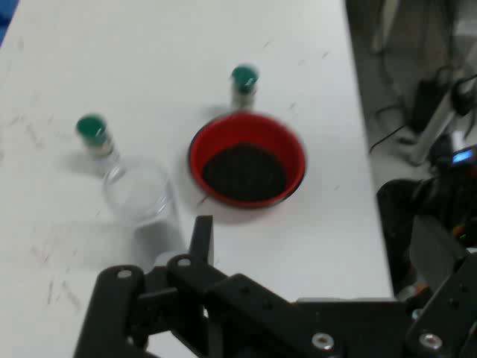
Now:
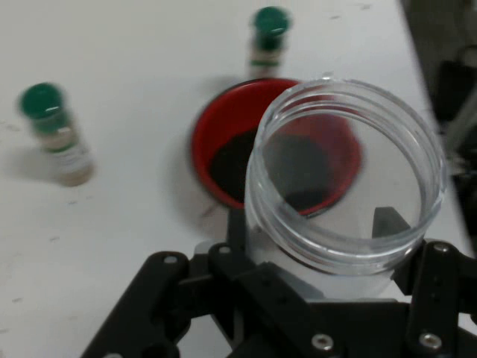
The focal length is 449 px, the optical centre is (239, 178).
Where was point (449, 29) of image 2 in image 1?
[430, 50]
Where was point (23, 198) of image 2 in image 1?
[74, 187]
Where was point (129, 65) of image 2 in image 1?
[148, 93]
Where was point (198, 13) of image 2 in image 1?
[201, 54]
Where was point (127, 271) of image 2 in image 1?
hidden
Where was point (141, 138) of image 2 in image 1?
[155, 148]
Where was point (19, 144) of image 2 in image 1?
[71, 149]
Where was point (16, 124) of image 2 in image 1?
[68, 134]
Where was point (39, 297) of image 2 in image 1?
[85, 252]
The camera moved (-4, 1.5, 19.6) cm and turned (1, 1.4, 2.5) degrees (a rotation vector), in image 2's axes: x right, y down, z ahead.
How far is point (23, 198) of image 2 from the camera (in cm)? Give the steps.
In image 1: (74, 187)
Lens distortion: small
Corrected for the turn = (74, 187) rotated by (-1, -1.4, -2.5) degrees = (62, 202)
Shift in x = 62 - 23 = 39 px
Pixels from centre = 62 - 239 = -177 px
Depth = (focal length × move right - pixels from centre × move ahead) / shift = (449 × (-4) - (-177) × 19.6) / 39 = (-1796 - (-3469.2)) / 39 = 1673.2 / 39 = 42.9 cm
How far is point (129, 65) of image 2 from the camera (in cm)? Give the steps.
In image 1: (148, 93)
Lens distortion: small
Corrected for the turn = (148, 93) rotated by (-1, -1.4, -2.5) degrees = (133, 105)
Shift in y = 105 - 65 = 40 px
Pixels from centre = 105 - 178 = -73 px
Depth = (focal length × move down - pixels from centre × move ahead) / shift = (449 × 1.5 - (-73) × 19.6) / 40 = (673.5 - (-1430.8)) / 40 = 2104.3 / 40 = 52.6 cm
